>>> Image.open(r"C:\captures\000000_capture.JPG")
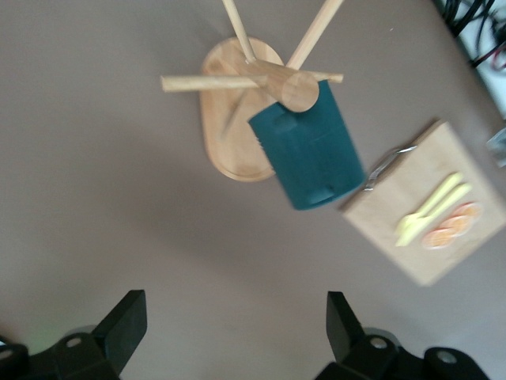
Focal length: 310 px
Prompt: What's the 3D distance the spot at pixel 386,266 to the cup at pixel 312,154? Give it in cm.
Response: 54.9 cm.

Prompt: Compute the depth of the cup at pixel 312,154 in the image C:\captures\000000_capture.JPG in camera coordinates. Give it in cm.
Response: 23.7 cm.

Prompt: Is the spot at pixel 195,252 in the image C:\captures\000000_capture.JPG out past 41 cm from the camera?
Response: Yes.

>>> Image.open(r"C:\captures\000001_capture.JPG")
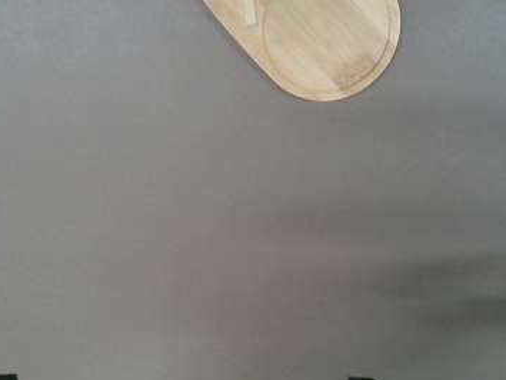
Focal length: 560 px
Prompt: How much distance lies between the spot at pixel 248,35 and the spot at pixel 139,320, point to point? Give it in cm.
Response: 32.3 cm.

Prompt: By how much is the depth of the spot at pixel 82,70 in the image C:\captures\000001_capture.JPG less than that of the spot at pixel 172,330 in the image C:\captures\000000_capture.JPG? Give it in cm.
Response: 12.0 cm.

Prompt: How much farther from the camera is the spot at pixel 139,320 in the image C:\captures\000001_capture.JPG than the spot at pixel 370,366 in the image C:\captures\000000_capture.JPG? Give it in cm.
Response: 51.0 cm.

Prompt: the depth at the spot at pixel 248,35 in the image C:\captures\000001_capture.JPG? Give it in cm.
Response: 52.4 cm.

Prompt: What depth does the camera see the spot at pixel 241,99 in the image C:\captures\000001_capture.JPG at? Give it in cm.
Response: 54.8 cm.

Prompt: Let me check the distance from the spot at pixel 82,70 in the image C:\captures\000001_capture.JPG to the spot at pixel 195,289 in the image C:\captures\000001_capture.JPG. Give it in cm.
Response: 25.5 cm.

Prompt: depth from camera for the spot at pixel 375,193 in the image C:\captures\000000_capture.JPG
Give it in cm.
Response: 57.2 cm.

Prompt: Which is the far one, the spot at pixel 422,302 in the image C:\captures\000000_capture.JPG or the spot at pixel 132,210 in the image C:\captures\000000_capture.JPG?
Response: The spot at pixel 422,302 in the image C:\captures\000000_capture.JPG.

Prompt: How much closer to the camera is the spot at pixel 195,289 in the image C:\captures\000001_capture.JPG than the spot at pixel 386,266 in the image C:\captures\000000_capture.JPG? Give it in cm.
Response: 9.0 cm.

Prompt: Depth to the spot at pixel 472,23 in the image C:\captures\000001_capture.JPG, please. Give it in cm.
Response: 53.9 cm.

